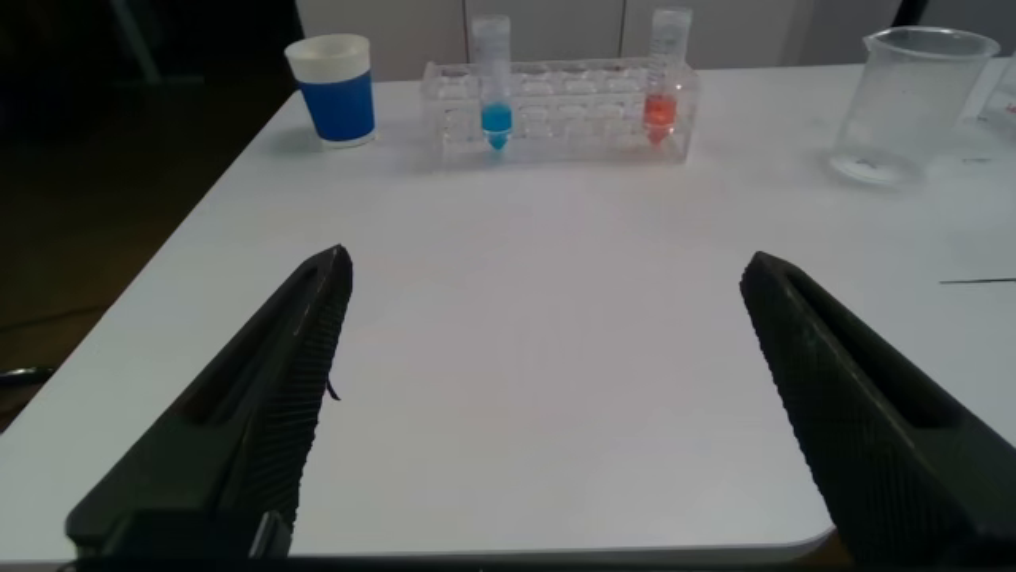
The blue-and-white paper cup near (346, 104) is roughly 6 cm across.
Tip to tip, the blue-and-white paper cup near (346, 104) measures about 11 cm.
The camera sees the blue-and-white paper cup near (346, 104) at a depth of 49 cm.
